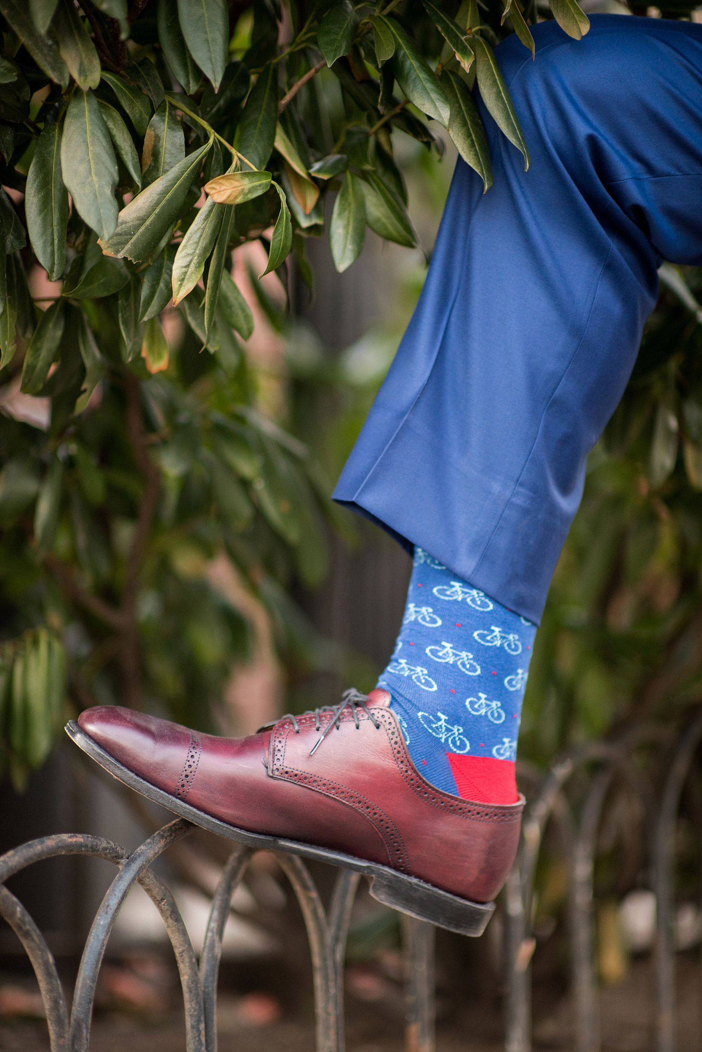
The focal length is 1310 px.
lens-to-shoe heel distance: 0.88 m.
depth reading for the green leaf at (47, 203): 0.77 m.
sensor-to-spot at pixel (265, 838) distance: 0.84 m.
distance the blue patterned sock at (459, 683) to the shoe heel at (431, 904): 0.15 m.
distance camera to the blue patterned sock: 0.86 m.
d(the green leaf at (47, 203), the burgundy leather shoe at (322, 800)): 0.41 m.
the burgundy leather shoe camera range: 0.84 m.
